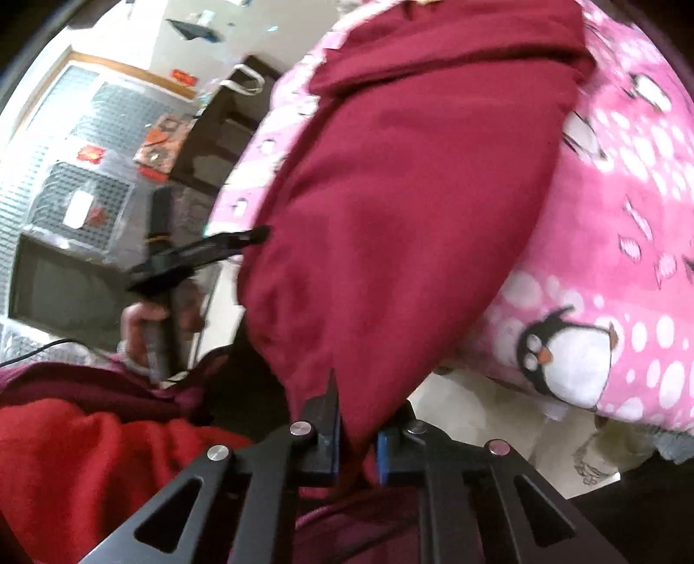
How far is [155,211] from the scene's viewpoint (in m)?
0.227

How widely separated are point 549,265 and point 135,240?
8.585 ft

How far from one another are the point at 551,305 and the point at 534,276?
1.8 centimetres

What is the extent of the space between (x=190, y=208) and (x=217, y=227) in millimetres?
1810

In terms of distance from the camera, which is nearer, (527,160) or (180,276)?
(527,160)

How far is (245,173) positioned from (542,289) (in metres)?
0.542

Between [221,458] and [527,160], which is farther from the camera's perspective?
[527,160]

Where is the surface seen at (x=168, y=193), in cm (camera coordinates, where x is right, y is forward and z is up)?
(-20.7, 23.3, 13.1)

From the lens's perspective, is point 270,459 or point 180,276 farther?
point 180,276

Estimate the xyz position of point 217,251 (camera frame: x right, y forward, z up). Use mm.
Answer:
(-137, 252, 59)

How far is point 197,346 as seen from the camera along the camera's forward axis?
2.199 meters

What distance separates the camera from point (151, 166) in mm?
1458

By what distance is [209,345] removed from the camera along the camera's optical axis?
1.998m

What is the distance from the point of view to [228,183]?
50.4 centimetres

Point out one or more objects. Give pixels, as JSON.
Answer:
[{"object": "red garment", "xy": [87, 455]}, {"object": "dark screen", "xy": [61, 286]}]

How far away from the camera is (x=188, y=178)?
5.885 feet

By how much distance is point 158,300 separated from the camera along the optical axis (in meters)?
0.257

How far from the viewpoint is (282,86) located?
1.699ft
